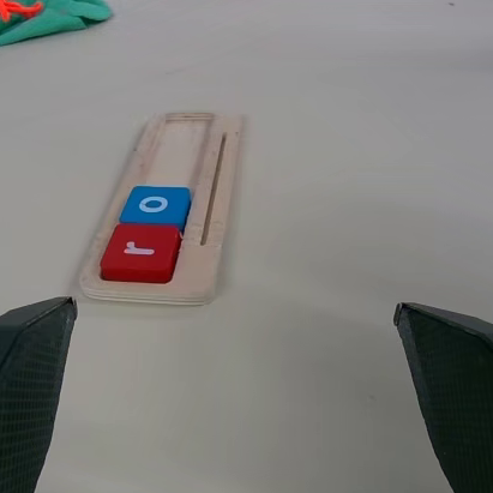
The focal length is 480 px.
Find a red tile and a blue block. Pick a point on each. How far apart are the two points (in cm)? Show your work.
Red tile: pixel (140, 252), depth ≈ 22.1 cm
Blue block: pixel (151, 204), depth ≈ 24.9 cm
Offset in the image plane ≈ 2.7 cm
Depth offset = 24.9 - 22.1 = 2.8 cm
Straight-line distance = √(offset in the image plane² + depth offset²) = √(2.7² + 2.8²) = 3.9 cm
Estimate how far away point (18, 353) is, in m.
0.071
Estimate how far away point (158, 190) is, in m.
0.258
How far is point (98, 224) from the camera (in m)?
0.257
